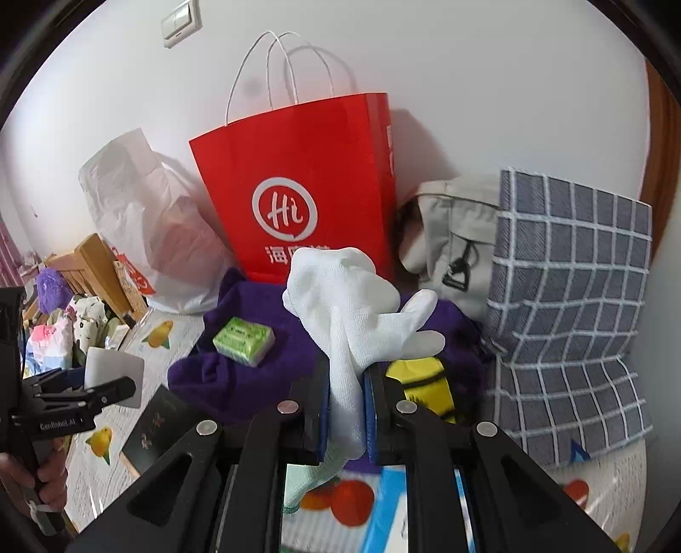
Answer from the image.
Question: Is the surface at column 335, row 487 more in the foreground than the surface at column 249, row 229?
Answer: Yep

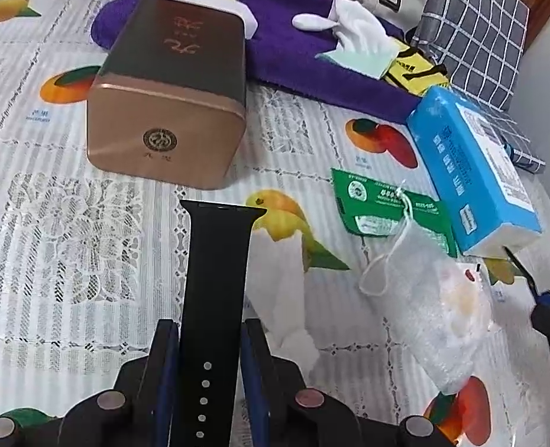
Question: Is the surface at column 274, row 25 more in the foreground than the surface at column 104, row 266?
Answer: Nope

